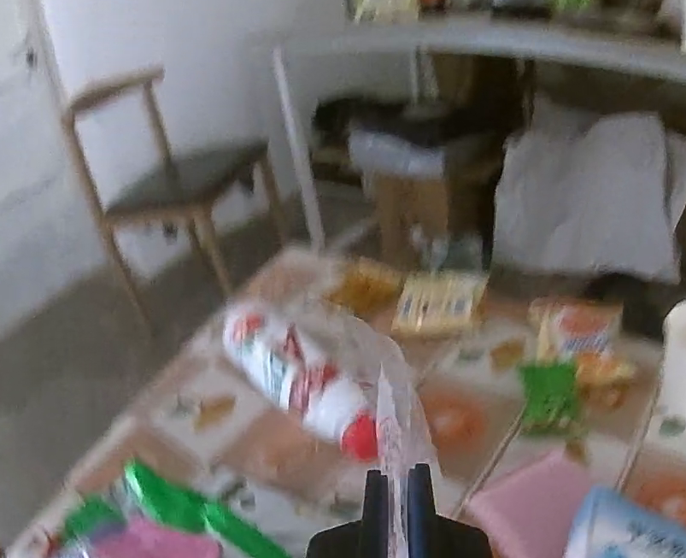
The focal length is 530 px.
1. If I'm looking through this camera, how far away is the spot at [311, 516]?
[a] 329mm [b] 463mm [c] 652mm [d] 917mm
[a]
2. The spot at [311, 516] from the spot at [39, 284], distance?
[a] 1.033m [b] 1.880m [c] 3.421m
[b]
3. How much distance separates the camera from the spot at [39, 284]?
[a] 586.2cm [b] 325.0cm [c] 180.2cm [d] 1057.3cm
[c]
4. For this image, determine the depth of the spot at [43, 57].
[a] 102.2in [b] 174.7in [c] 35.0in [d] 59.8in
[d]
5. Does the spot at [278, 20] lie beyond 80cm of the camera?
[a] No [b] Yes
[b]
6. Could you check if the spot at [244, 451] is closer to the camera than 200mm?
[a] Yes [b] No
[b]
